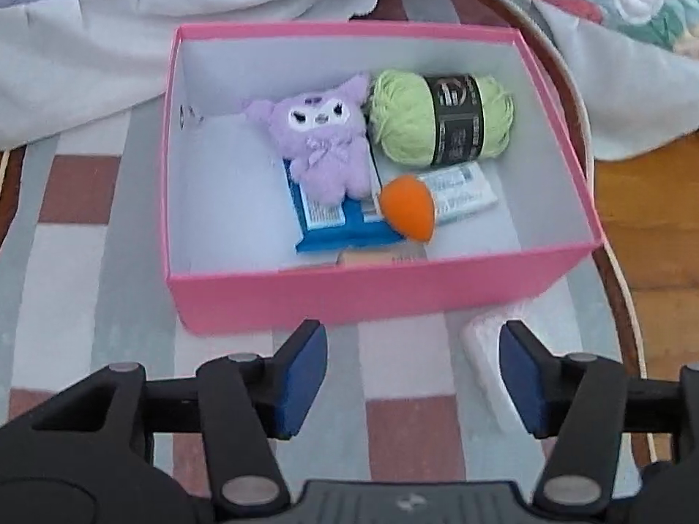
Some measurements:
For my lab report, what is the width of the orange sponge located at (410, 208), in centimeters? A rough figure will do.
About 4 centimeters
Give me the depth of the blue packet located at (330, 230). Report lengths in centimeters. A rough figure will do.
About 41 centimeters
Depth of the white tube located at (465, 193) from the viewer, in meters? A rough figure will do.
About 0.46 meters
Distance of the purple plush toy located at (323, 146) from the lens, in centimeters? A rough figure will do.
About 41 centimeters
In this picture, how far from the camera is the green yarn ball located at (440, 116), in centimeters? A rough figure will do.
About 44 centimeters
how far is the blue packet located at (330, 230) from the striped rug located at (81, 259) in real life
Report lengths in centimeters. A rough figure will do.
About 20 centimeters
